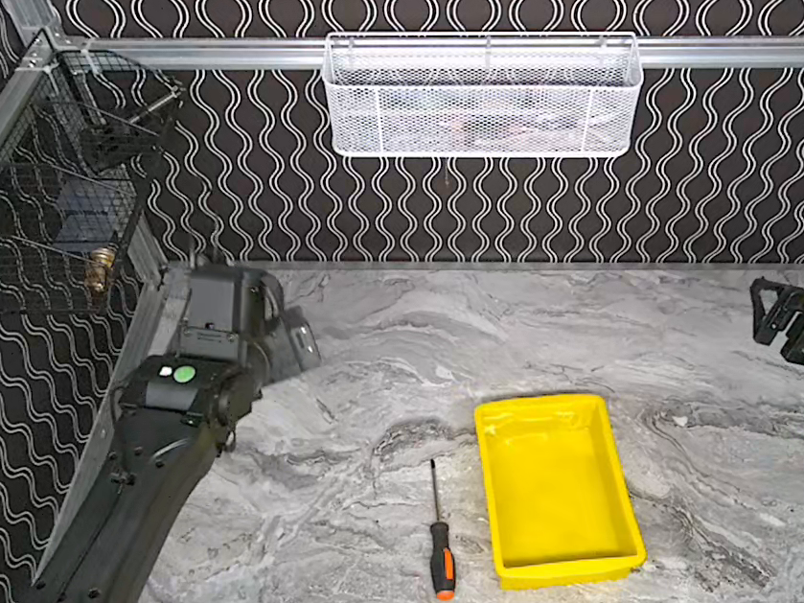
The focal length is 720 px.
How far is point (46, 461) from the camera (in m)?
0.962
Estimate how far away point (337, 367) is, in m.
1.098
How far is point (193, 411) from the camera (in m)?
0.524
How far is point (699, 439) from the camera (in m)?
1.018
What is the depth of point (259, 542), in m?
0.923
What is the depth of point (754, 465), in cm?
99.4
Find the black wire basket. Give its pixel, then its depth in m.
(49, 217), 0.958 m
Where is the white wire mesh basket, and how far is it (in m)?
(505, 96), 0.616 m
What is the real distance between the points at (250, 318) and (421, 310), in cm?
58.7
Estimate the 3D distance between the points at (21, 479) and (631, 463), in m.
0.801
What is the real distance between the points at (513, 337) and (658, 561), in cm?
40.3
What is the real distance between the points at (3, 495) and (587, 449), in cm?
74.9
